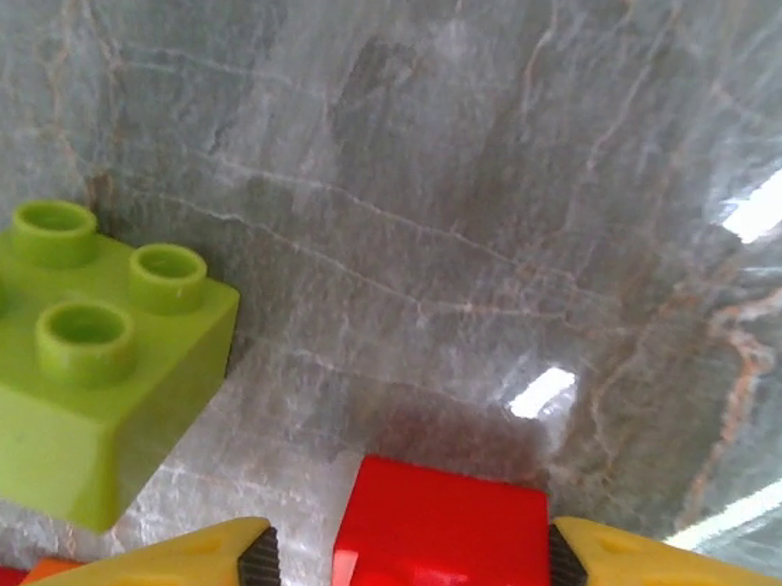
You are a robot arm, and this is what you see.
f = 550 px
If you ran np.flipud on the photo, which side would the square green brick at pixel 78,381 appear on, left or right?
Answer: left
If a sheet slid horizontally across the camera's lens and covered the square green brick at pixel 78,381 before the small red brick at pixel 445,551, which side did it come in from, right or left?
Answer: left
